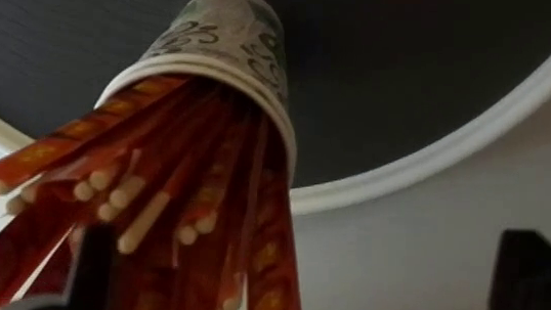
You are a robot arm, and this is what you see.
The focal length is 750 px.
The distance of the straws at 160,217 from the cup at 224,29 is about 15 cm.
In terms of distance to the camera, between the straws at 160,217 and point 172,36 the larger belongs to point 172,36.
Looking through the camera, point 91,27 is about 42 cm away.
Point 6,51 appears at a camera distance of 43 cm.
